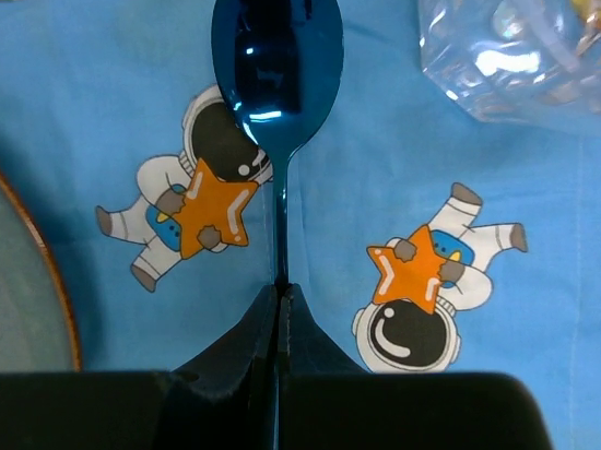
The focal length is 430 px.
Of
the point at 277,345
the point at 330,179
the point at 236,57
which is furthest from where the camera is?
the point at 330,179

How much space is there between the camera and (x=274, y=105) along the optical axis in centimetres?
13.5

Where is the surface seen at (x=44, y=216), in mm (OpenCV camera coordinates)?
(-94, -3, 157)

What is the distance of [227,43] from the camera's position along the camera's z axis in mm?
131

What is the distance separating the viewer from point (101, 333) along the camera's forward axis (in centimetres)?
16.5

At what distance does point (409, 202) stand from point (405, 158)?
1.5 centimetres

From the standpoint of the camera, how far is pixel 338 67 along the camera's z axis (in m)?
0.134

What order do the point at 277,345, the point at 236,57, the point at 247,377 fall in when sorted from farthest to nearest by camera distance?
the point at 236,57, the point at 277,345, the point at 247,377

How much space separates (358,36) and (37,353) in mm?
156

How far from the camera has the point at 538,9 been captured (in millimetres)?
141

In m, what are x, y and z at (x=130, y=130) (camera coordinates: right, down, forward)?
(-0.060, -0.033, 0.152)

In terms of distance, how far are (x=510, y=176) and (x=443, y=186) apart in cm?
2.4

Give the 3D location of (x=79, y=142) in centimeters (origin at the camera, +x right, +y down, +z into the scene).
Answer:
(-7.9, -2.9, 15.3)

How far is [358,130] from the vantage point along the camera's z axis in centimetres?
15.0

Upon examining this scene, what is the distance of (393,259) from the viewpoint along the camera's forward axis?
0.157 meters

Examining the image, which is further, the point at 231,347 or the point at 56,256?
the point at 56,256

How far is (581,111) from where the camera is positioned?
0.481ft

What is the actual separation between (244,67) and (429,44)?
6.2 cm

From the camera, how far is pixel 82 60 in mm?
148

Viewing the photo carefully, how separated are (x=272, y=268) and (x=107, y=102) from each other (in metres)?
0.082

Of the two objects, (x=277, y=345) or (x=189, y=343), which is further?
(x=189, y=343)

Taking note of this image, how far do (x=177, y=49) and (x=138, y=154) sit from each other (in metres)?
0.038

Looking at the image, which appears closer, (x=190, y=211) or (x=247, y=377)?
(x=247, y=377)
